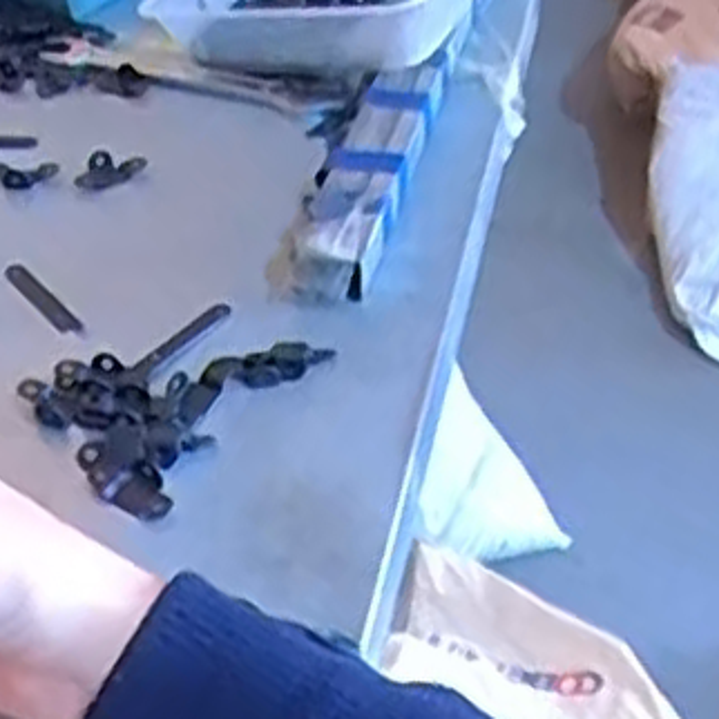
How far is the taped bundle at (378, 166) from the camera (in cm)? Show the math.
Endpoints: (412, 67), (323, 298)
True span ~ 10.9 cm
Span in pixels = sqrt((412 - 323)**2 + (298 - 67)**2) = 248 px
Focal length ~ 1370 px
Depth = focal length * true span / span in pixels = 1370 * 10.9 / 248 = 60.2 cm
